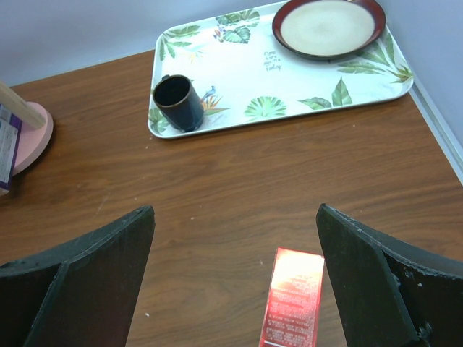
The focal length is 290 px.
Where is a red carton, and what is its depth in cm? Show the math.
Position in the image: (290, 325)
Edges: (268, 297), (319, 304)
Size in the image = sqrt((319 - 268)^2 + (304 - 297)^2) = 51 px
True size ≈ 5.6 cm
Distance from the camera = focal length * true size / size in the image = 290 * 5.6 / 51 = 31.8 cm
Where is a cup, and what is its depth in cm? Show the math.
Position in the image: (185, 119)
Edges: (164, 76), (193, 130)
Size in the image = sqrt((193 - 164)^2 + (130 - 76)^2) = 61 px
True size ≈ 9.6 cm
Distance from the camera = focal length * true size / size in the image = 290 * 9.6 / 61 = 45.6 cm
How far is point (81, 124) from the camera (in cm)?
56.0
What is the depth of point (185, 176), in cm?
45.9
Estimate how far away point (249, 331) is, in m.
0.339
